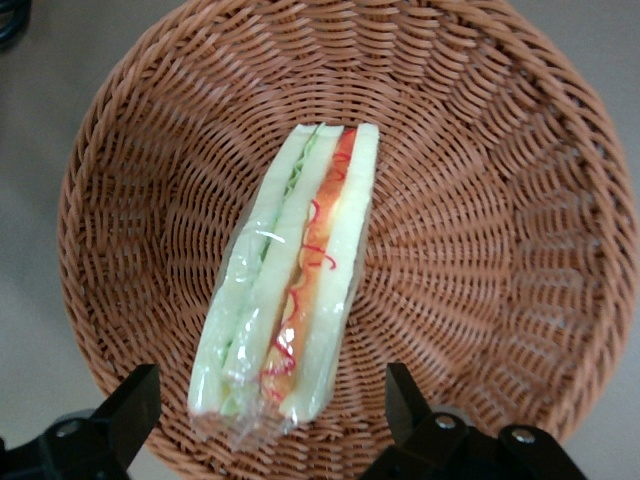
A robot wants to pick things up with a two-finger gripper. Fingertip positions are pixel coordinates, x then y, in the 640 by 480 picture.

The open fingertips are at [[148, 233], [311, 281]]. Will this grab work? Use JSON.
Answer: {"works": false, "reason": "finger_hits_object"}

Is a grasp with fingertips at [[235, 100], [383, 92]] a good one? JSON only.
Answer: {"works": false, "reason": "misses"}

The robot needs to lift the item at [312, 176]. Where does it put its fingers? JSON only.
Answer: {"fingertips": [[196, 300], [370, 303]]}

